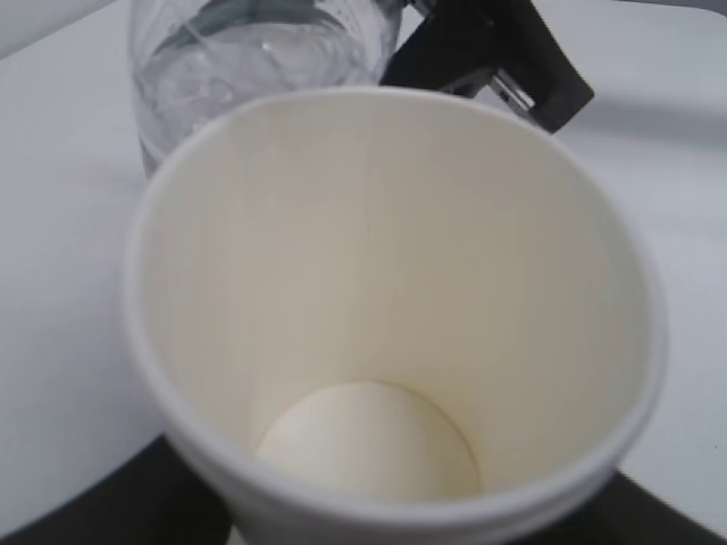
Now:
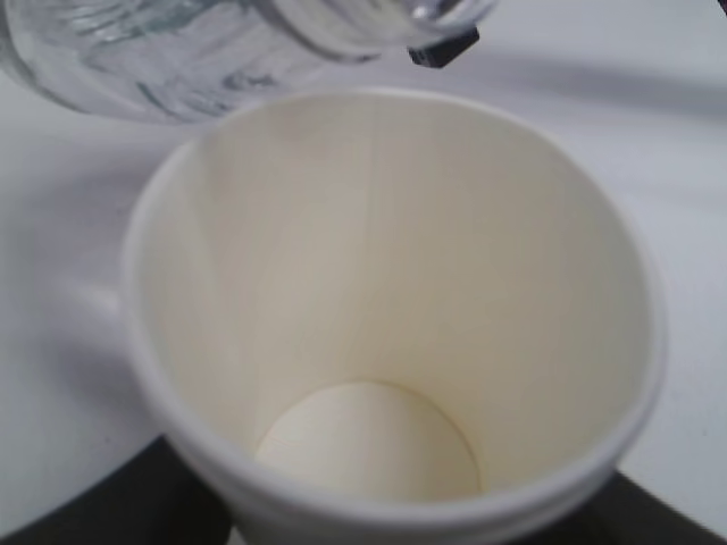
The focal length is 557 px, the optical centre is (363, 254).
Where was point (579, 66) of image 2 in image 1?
[601, 101]
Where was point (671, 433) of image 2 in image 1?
[688, 451]
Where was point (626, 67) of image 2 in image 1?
[646, 101]
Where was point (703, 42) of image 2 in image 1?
[721, 73]
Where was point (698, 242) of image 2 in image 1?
[713, 273]
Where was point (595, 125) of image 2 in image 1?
[617, 160]
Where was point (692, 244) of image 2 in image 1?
[708, 276]
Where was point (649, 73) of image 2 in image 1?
[668, 107]
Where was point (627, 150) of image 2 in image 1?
[647, 185]
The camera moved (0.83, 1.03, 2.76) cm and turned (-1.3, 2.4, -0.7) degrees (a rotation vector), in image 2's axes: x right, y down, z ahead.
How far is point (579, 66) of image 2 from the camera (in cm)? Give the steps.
Match in image 1: (601, 101)
Lens distortion: small
With the camera's turn undone = (601, 101) rotated by (1.3, -2.4, 0.7) degrees = (577, 93)
Shift in y = 93 − 66 = 27 px
Pixels from centre = 93 − 254 = -161 px
Depth = (focal length × move down − pixels from centre × move ahead) / shift = (557 × 1.03 − (-161) × 2.76) / 27 = (573.71 − (-444.36)) / 27 = 1018.07 / 27 = 37.7 cm
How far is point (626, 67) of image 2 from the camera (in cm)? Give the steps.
Match in image 1: (646, 101)
Lens distortion: small
With the camera's turn undone = (646, 101) rotated by (1.3, -2.4, 0.7) degrees = (621, 94)
Shift in y = 94 − 67 = 27 px
Pixels from centre = 94 − 254 = -160 px
Depth = (focal length × move down − pixels from centre × move ahead) / shift = (557 × 1.03 − (-160) × 2.76) / 27 = (573.71 − (-441.6)) / 27 = 1015.31 / 27 = 37.6 cm
